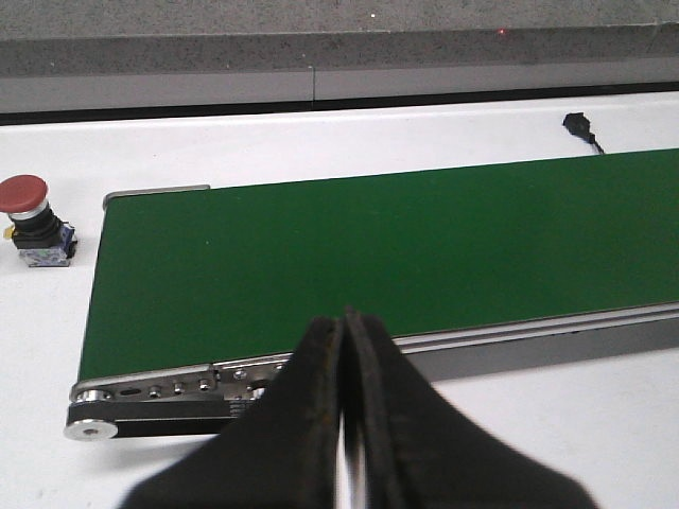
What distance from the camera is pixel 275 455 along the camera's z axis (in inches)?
2.53

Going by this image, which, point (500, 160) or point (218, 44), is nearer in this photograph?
point (218, 44)

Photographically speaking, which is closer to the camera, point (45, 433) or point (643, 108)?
point (45, 433)

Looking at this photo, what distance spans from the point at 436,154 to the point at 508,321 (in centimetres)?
25.4

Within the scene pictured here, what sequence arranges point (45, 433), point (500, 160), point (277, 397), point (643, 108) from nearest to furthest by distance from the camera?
point (277, 397) → point (45, 433) → point (500, 160) → point (643, 108)

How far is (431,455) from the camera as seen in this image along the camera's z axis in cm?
6.4

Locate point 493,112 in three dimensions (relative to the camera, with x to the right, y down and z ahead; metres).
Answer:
(0.177, -0.136, 0.602)

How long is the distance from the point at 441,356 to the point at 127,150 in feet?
1.23

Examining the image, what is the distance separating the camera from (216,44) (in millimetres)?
510

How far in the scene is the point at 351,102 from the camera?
59.6 centimetres

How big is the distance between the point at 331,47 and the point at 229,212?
231mm

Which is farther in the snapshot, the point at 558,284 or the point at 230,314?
the point at 558,284

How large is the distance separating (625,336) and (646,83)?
0.40 meters

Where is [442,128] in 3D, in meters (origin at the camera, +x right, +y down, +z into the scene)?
(0.114, -0.114, 0.579)

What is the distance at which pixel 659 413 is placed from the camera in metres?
0.37

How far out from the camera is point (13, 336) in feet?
1.29

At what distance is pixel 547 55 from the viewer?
1.879 feet

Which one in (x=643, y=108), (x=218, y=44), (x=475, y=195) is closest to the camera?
(x=475, y=195)

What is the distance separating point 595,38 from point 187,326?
510mm

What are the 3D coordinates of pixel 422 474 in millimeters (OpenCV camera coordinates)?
(9, 28, 60)

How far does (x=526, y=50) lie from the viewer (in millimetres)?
561

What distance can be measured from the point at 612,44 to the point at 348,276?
427mm

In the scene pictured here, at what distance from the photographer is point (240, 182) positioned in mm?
510
